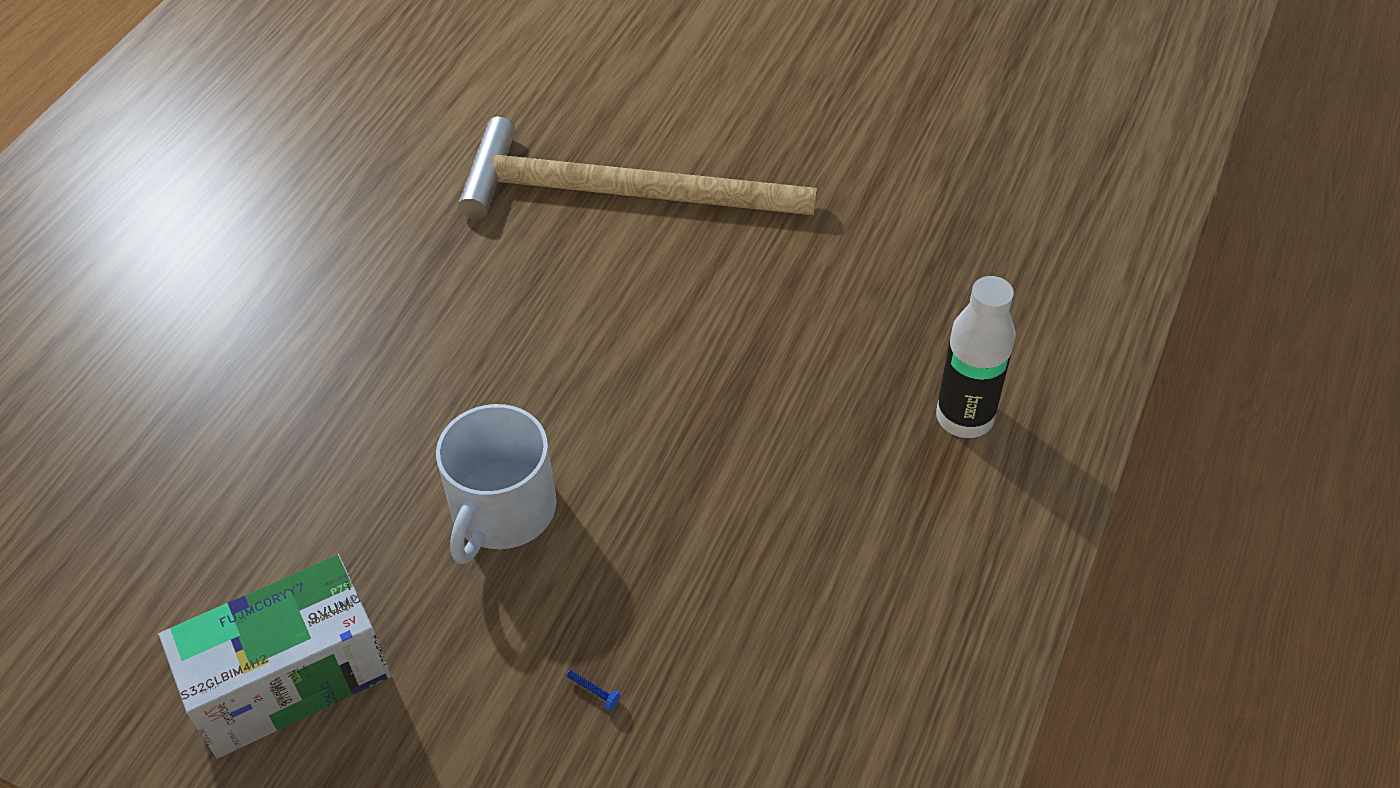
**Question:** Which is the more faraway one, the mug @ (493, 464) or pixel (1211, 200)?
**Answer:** Pixel (1211, 200)

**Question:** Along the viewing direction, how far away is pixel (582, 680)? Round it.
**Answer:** Approximately 103 cm

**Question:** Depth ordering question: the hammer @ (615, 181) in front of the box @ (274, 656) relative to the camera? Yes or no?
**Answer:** No

